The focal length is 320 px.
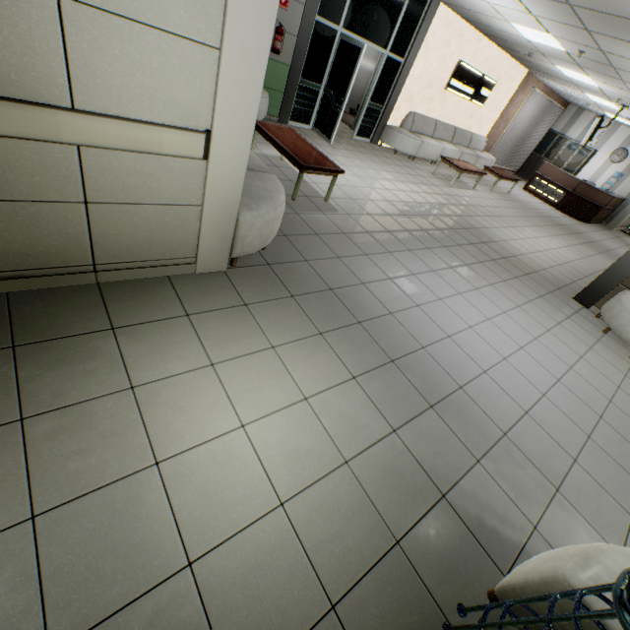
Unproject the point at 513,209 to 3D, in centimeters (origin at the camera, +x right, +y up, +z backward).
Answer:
(615, 328, -977)

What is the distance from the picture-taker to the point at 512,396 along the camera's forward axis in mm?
3123

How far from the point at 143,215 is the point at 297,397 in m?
1.70

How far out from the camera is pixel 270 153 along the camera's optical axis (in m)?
5.79

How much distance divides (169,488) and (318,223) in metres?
3.59

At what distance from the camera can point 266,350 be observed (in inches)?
97.3

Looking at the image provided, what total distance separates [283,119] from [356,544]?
8.33m

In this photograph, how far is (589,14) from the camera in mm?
4406

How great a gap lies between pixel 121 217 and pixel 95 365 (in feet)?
3.31

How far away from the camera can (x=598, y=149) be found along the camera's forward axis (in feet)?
45.1

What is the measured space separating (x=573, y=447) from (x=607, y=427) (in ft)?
2.63

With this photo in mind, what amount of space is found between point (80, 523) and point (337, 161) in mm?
7088

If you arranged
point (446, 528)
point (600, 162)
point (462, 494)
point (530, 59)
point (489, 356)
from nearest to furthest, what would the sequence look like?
point (446, 528) < point (462, 494) < point (489, 356) < point (530, 59) < point (600, 162)

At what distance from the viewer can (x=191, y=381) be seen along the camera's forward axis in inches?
81.7

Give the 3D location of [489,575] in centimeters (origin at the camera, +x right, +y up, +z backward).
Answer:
(103, -153, -185)

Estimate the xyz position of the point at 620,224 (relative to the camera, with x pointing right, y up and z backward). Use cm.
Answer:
(1396, 411, -1438)

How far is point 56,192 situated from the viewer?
1.86 m

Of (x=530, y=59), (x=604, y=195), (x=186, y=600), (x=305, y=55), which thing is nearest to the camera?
(x=186, y=600)

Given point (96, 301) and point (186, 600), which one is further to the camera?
point (96, 301)

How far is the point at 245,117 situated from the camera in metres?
2.11

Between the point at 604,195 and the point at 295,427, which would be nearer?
the point at 295,427

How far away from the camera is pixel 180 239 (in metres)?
2.53

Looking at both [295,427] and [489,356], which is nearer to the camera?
[295,427]
